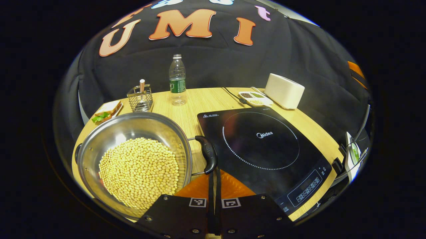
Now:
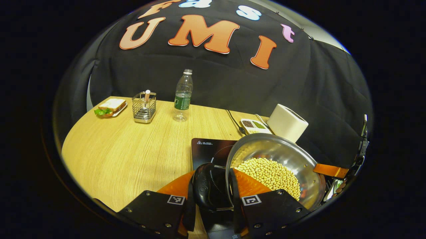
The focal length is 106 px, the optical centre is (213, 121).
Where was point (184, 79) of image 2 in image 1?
[175, 64]
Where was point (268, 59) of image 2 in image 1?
[250, 36]
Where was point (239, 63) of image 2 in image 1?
[223, 43]
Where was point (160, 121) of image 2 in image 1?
[161, 110]
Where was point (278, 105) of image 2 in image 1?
[271, 74]
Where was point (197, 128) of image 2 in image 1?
[199, 107]
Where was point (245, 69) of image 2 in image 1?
[230, 48]
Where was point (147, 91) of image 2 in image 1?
[142, 81]
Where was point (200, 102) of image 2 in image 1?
[195, 85]
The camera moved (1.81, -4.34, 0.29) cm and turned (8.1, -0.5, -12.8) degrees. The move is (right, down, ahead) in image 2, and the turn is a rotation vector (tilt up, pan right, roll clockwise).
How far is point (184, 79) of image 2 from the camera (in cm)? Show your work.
Same point in image 1: (175, 64)
Lens distortion: too large to triangulate
Depth by eye ≈ 34.8 cm
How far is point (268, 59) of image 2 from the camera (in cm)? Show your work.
Same point in image 1: (250, 36)
Lens distortion: too large to triangulate
Depth by eye ≈ 52.5 cm
